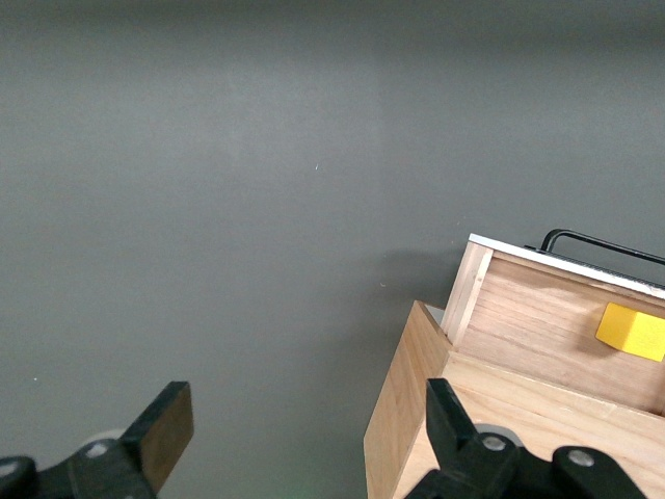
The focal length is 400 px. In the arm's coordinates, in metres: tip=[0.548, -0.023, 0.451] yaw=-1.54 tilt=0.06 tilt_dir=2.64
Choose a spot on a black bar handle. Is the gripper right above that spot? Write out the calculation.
Black bar handle: at (559, 233)
Spot straight below the gripper: (338, 253)
Gap right in the image ≈ 0.257 m
Gap up in the image ≈ 0.041 m
Image right, in the arm's axes = (cos(yaw), sin(yaw)) = (cos(-1.54), sin(-1.54)) = (0.031, -1.000)
Image up, in the arm's axes = (-sin(yaw), cos(yaw)) = (1.000, 0.031)
Move = gap right × image right + gap up × image up = 0.257 × (0.031, -1.000) + 0.041 × (1.000, 0.031) = (0.049, -0.256) m
Target = tip + move = (0.548, -0.023) + (0.049, -0.256) = (0.597, -0.279) m
Length of the move = √(0.049² + (-0.256)²) = 0.261 m
Lined up (within 0.02 m)? 0.261 ≥ 0.02, so no
